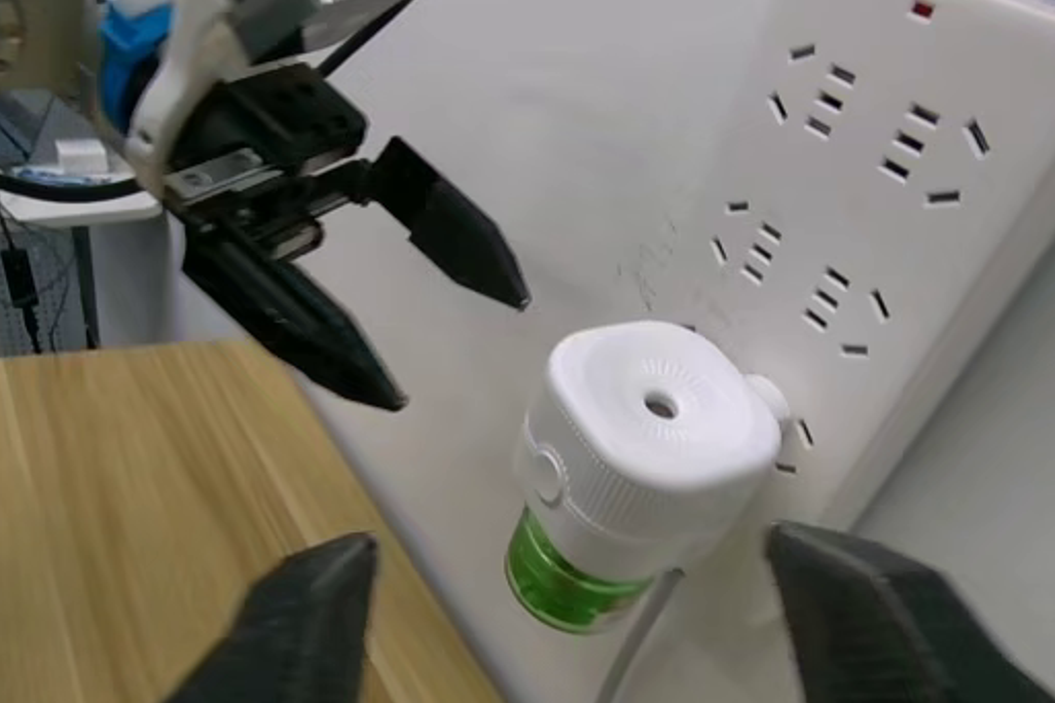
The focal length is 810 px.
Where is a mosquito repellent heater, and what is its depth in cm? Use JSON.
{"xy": [646, 447], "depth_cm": 18.5}
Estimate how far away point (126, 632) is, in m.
0.423
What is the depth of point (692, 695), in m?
0.312
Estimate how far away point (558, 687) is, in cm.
39.5
